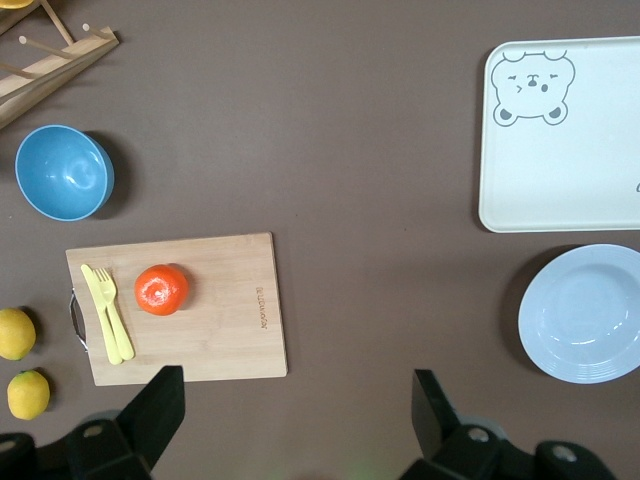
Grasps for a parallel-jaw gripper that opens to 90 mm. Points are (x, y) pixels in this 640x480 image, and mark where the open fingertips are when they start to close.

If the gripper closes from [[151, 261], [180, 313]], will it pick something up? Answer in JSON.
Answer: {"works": true}

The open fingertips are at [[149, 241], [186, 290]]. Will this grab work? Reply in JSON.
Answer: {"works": false, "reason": "finger_hits_object"}

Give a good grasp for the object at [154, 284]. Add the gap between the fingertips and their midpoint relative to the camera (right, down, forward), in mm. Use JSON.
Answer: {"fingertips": [[145, 264], [182, 312]], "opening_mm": 90, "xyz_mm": [-239, 67, 582]}

